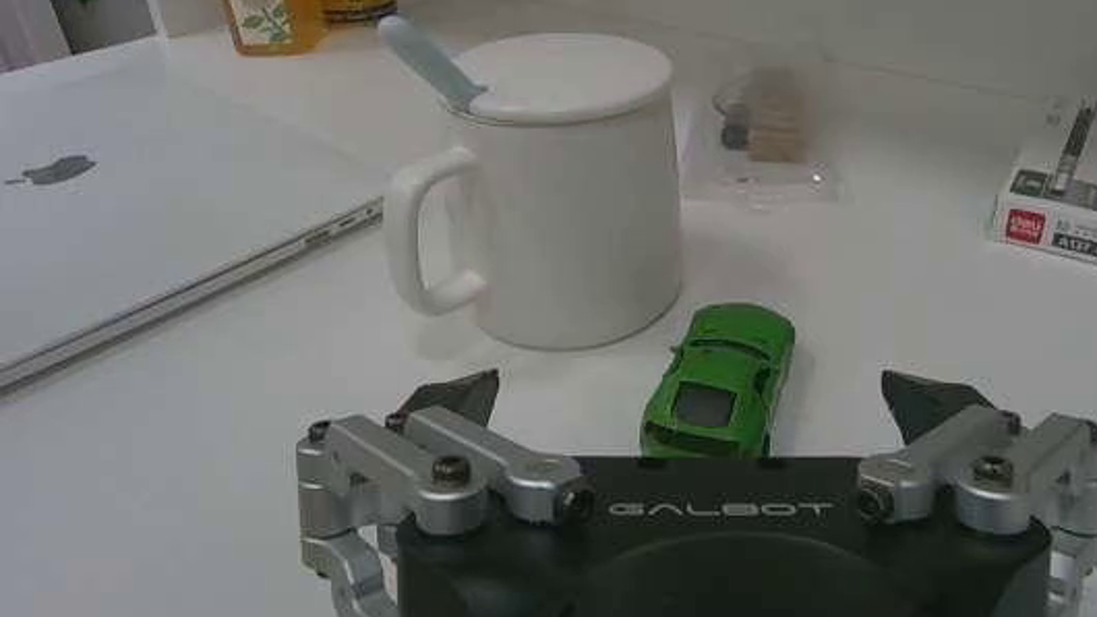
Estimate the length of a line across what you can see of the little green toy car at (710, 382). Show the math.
Actual span ~ 3.7 cm
Opposite edges: (664, 371), (777, 400)
Span in the image = sqrt((777 - 664)**2 + (400 - 371)**2) = 117 px
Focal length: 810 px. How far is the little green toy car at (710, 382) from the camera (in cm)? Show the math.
Depth = focal length * actual span / span in the image = 810 * 3.7 / 117 = 25.6 cm
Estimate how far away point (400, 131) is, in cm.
48.2
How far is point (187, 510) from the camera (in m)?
0.239
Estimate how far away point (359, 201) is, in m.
0.379
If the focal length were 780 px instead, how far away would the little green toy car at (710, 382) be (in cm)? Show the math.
Depth = focal length * actual span / span in the image = 780 * 3.7 / 117 = 24.7 cm
